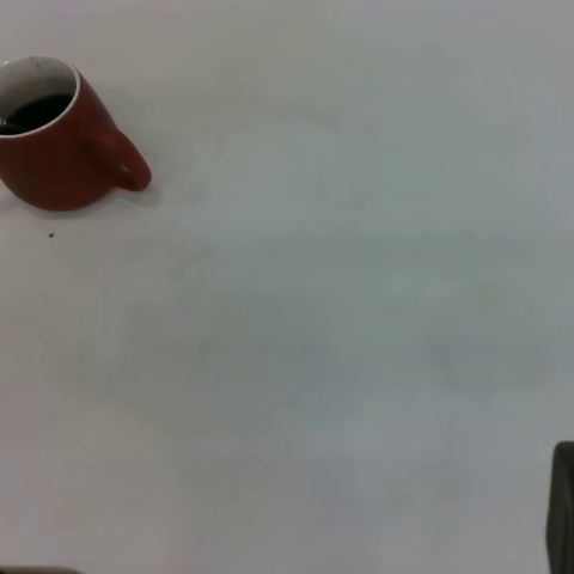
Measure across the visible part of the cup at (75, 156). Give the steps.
Real size ≈ 10.9 cm
Opposite edges: (75, 68), (75, 208)
Apparent size = 208 − 68 = 140 px
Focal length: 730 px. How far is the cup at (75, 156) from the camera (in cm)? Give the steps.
Depth = focal length × real size ÷ apparent size = 730 × 10.9 ÷ 140 = 56.8 cm
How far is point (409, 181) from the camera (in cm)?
59.2
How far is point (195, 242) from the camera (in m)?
0.566
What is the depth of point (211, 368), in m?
0.513
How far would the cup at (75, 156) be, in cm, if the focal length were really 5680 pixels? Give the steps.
Depth = focal length × real size ÷ apparent size = 5680 × 10.9 ÷ 140 = 442.2 cm
